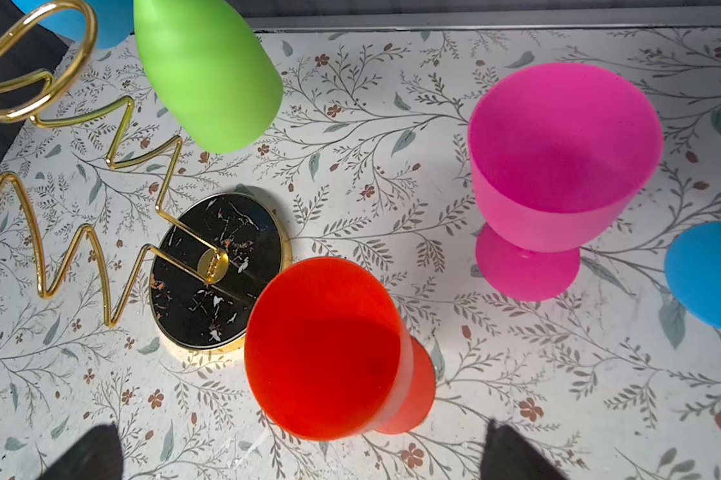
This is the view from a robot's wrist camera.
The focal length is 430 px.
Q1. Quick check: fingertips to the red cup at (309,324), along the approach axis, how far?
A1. About 14.9 cm.

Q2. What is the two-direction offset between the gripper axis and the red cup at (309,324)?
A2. Right: 0.7 cm; down: 9.8 cm.

